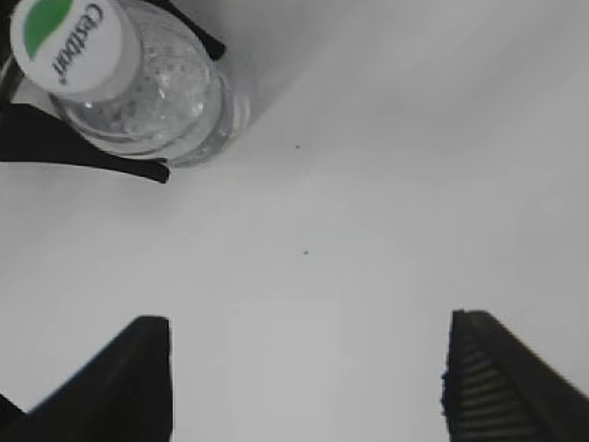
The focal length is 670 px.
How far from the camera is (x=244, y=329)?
365 millimetres

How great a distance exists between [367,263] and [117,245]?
0.446 feet

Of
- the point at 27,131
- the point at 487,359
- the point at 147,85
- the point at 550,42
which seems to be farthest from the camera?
the point at 550,42

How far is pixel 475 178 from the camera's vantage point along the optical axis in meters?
0.36

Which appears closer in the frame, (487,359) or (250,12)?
(487,359)

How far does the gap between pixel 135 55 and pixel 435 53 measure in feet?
0.67

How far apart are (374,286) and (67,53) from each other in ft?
0.73

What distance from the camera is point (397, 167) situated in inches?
14.09

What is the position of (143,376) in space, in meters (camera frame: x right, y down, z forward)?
(-0.023, 0.023, 0.101)

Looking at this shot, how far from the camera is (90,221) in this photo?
1.200 feet

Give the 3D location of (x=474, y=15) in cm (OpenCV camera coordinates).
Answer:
(9.5, -10.9, 35.3)

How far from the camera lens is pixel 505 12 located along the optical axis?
1.155 ft

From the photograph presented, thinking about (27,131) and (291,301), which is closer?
(27,131)

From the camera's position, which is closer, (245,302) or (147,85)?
(147,85)

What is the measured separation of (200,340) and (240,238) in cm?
6.0

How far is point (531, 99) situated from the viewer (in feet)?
1.16

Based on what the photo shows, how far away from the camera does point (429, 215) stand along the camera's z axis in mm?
358

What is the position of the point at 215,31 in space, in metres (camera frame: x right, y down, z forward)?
(-0.042, -0.101, 0.359)

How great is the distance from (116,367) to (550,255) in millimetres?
307

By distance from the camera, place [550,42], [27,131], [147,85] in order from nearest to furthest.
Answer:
[147,85] → [27,131] → [550,42]

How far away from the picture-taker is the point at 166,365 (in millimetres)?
115

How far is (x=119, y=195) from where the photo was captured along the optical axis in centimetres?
36.5

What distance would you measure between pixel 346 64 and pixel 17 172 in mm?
186
